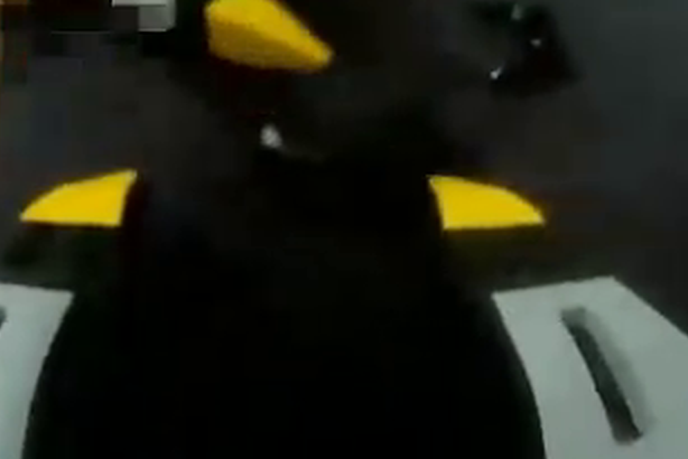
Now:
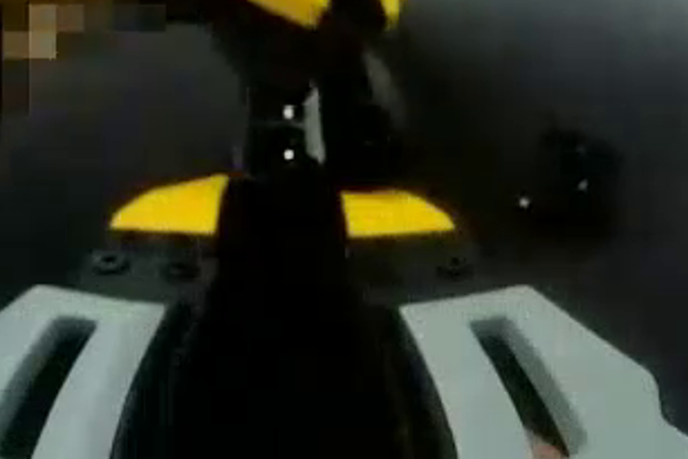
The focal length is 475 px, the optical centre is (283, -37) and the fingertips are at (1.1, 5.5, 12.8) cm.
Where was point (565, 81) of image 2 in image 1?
out of view
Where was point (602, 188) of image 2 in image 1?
[550, 39]
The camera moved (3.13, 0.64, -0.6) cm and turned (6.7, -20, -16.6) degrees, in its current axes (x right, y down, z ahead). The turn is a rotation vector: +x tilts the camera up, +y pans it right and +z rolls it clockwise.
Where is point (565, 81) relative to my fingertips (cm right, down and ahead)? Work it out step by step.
In image 1: out of view, so can't triangulate
Depth ≈ 22.4 cm
Right of the camera ≈ 15.7 cm
Down from the camera ≈ 6.5 cm
From the fingertips = (right, down, depth) − fingertips = (15.7, 6.5, 22.4) − (1.1, 5.5, 12.8) = (14.6, 1.0, 9.6) cm
Between the fingers? no
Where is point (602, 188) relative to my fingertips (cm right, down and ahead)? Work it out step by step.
In image 1: (550, 39)
Lens distortion: too large to triangulate
Depth ≈ 13.4 cm
Right of the camera ≈ 12.0 cm
Down from the camera ≈ 8.5 cm
From the fingertips = (right, down, depth) − fingertips = (12.0, 8.5, 13.4) − (1.1, 5.5, 12.8) = (10.9, 3.0, 0.6) cm
Between the fingers? no
